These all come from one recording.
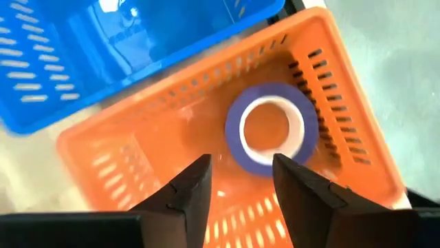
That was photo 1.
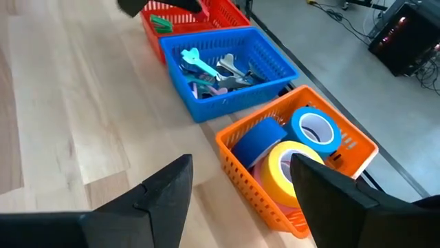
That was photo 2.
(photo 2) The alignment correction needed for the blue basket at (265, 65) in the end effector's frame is 50 millimetres right and 21 millimetres up.
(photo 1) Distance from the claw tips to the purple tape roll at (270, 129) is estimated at 64 millimetres.
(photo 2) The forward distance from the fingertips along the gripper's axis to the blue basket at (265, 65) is 250 millimetres.
